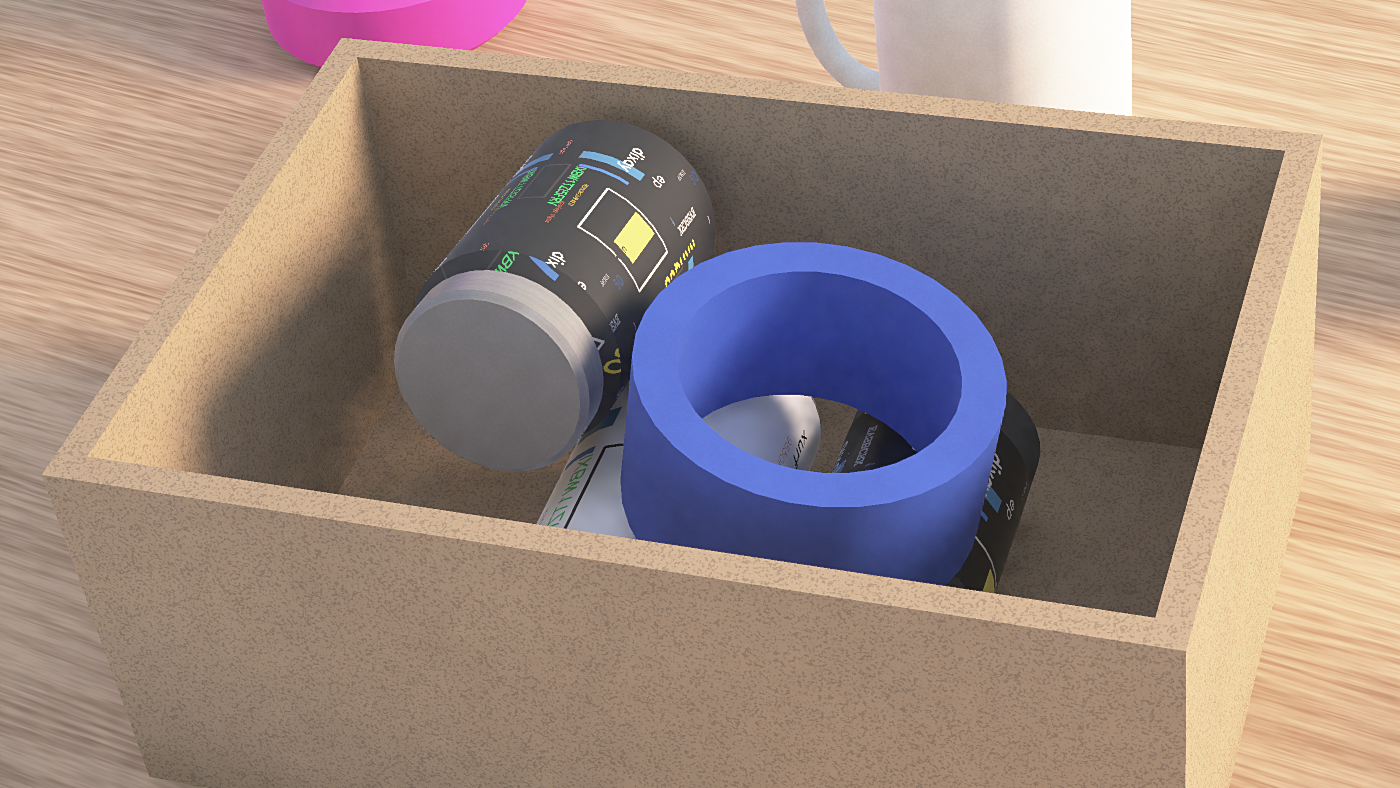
> What's the straight distance from the point at column 267, row 418 over to the jar @ column 551, row 295?
The point at column 267, row 418 and the jar @ column 551, row 295 sit about 123 mm from each other.
> Tell me how far into the scene the jar @ column 551, row 295 sits, measured from the camera.
The jar @ column 551, row 295 sits 778 mm from the camera.
> From where this photo was taken, how far away is the point at column 165, row 509?
The point at column 165, row 509 appears at a camera distance of 748 mm.
> what is distance of the point at column 376, row 765 to the camera
The camera is separated from the point at column 376, row 765 by 794 mm.
> Is the point at column 369, row 607 more than 1000 mm from where the picture was taken? Answer yes or no.
No.
